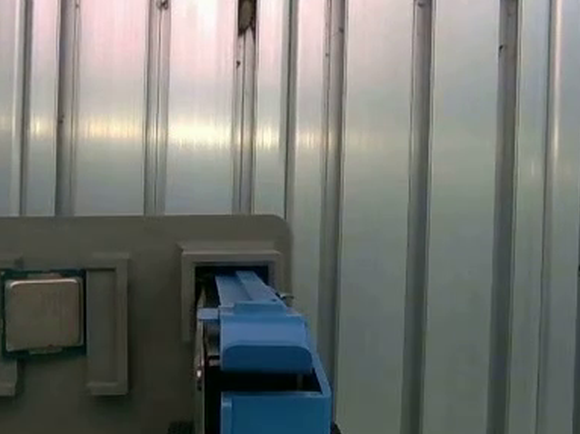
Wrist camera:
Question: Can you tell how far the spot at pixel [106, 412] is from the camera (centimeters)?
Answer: 25.4cm.

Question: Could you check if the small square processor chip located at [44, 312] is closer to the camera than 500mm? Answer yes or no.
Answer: Yes.

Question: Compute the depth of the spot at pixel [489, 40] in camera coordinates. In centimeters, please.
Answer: 28.8cm.

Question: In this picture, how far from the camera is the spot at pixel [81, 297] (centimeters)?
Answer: 24.8cm.

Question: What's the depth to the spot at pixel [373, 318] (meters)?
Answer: 0.281m.

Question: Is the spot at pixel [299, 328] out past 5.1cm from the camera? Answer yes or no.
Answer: Yes.

